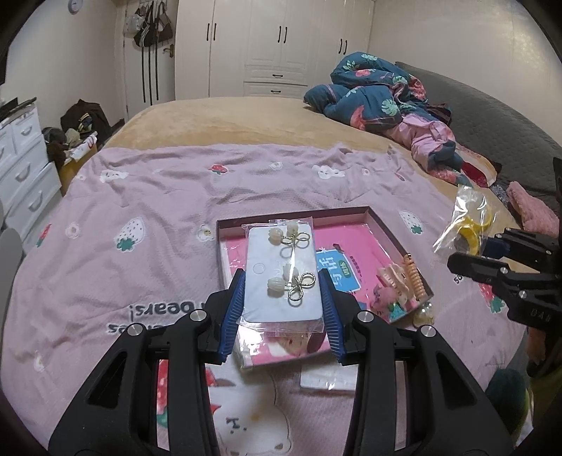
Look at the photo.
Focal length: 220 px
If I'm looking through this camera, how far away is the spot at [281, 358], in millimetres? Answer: 223 millimetres.
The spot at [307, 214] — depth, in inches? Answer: 15.2 inches.
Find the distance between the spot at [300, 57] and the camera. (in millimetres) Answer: 2003 millimetres.
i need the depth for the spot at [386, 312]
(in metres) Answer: 0.265 metres.
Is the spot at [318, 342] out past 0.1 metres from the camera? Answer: Yes.
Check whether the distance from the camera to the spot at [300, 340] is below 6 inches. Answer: No.
